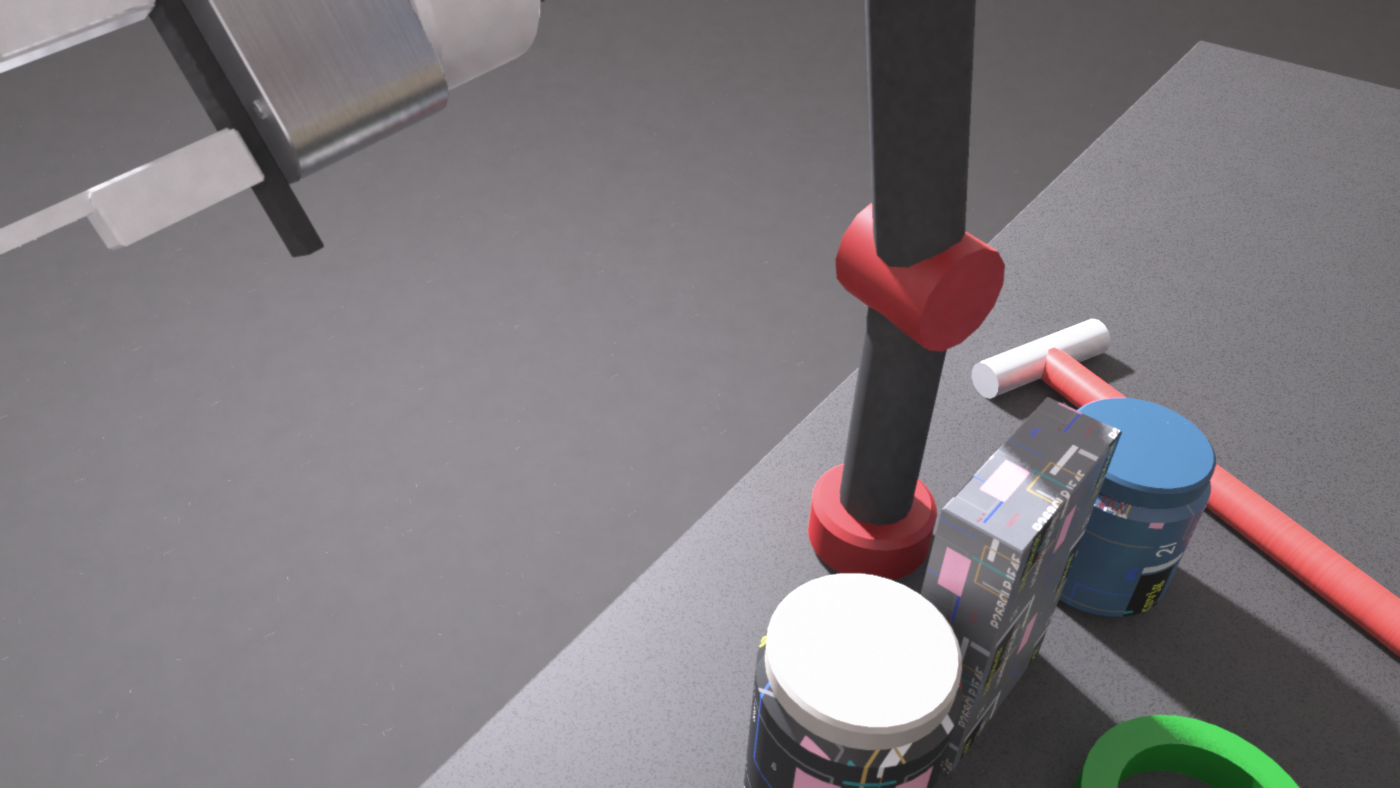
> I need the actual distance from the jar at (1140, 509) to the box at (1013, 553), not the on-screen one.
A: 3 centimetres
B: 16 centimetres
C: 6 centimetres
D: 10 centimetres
B
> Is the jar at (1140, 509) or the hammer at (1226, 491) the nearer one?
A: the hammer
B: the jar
B
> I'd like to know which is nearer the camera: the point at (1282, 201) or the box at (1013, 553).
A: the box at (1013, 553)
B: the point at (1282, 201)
A
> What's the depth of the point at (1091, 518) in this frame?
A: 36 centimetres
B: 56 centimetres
B
